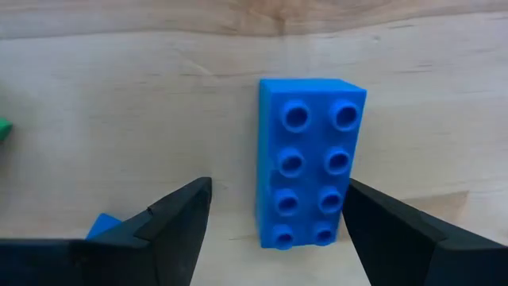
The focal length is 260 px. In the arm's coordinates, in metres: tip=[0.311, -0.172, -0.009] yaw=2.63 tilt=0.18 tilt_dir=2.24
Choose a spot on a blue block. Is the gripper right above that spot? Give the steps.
Blue block: at (308, 161)
Going straight down, the gripper lands at: (279, 190)
Offset right in the image ≈ 0.005 m
Offset up in the image ≈ 0.021 m
Image right, in the arm's axes = (cos(yaw), sin(yaw)) = (cos(2.63), sin(2.63)) = (-0.872, 0.490)
Image up, in the arm's axes = (-sin(yaw), cos(yaw)) = (-0.490, -0.872)
Move = offset right × image right + offset up × image up = 0.005 × (-0.872, 0.490) + 0.021 × (-0.490, -0.872) = (-0.015, -0.016) m
Target = tip + move = (0.311, -0.172) + (-0.015, -0.016) = (0.296, -0.188) m
Length of the move = √((-0.015)² + (-0.016)²) = 0.022 m
Lined up (within 0.02 m)? 0.022 ≥ 0.02, so no
